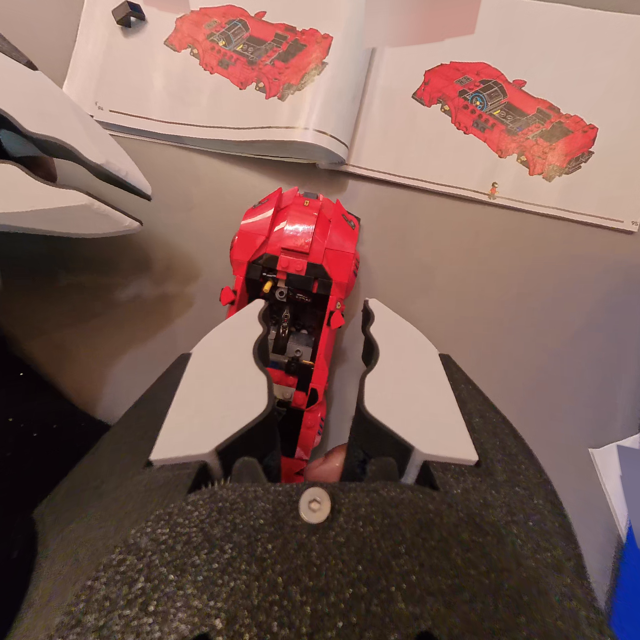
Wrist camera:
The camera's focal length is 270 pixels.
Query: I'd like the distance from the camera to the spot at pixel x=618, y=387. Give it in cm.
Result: 16.0 cm
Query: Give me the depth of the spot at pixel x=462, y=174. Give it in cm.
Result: 16.6 cm
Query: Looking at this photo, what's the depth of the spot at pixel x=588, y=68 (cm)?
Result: 16.3 cm
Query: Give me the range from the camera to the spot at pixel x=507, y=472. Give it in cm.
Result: 5.9 cm
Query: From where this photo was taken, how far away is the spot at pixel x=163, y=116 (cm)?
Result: 17.4 cm
